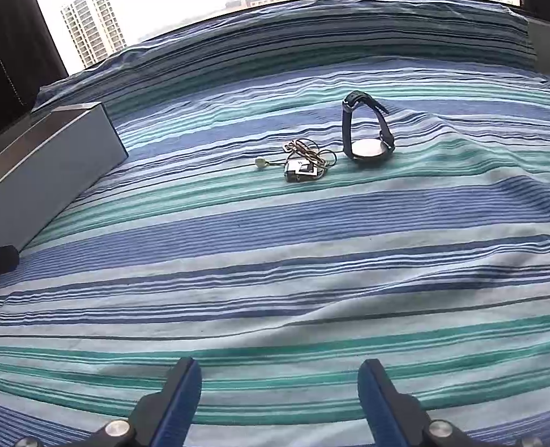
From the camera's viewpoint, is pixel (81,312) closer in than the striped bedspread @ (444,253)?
nope
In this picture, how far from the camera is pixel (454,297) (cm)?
18.5
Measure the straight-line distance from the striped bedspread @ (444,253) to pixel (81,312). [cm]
30.1
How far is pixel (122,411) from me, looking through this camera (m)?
0.174
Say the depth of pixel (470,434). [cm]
12.3
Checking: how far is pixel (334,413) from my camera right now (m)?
0.152
